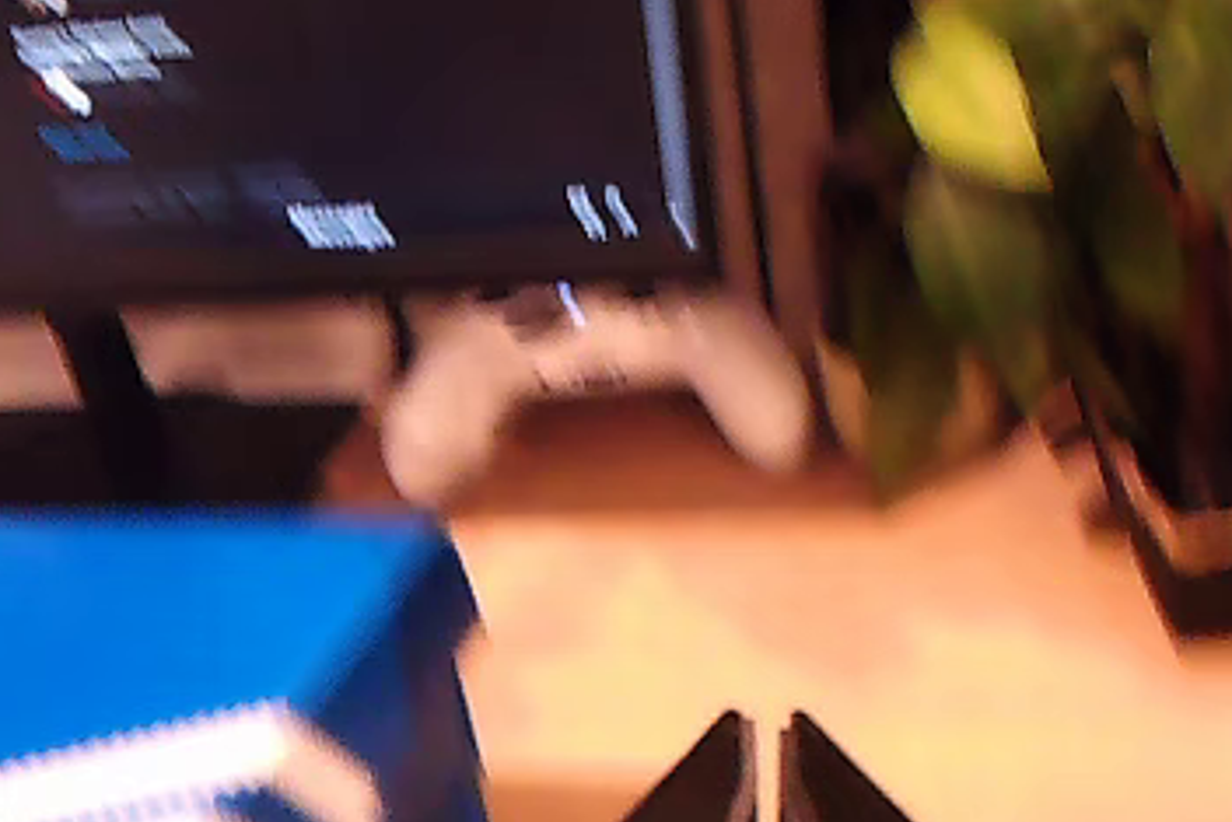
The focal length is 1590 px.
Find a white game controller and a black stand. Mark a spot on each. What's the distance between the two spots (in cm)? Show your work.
White game controller: pixel (558, 344), depth ≈ 60.0 cm
Black stand: pixel (138, 449), depth ≈ 63.7 cm
Difference across the image ≈ 17.6 cm
Depth difference = 63.7 - 60.0 = 3.7 cm
Distance = sqrt(difference across the image^2 + depth difference^2) = sqrt(17.6^2 + 3.7^2) = 18.0 cm
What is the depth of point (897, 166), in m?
0.527
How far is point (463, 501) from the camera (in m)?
0.591
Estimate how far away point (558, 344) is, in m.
0.600
